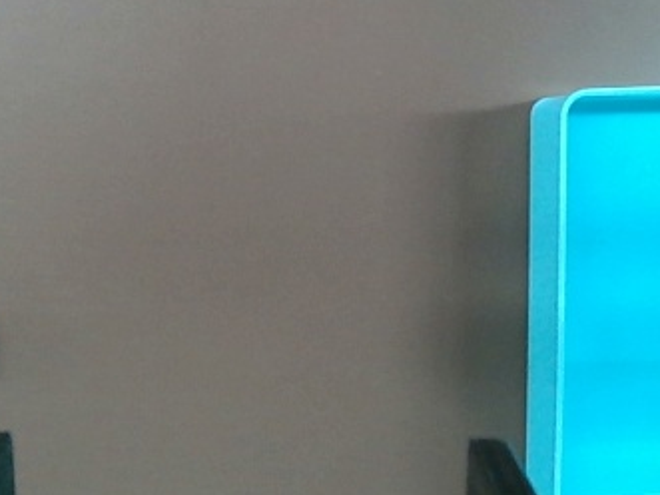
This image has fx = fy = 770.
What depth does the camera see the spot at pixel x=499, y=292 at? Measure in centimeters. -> 57.0 cm
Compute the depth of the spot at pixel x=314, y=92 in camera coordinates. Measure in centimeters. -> 53.4 cm
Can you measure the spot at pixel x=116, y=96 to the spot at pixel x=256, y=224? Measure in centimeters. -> 13.4 cm
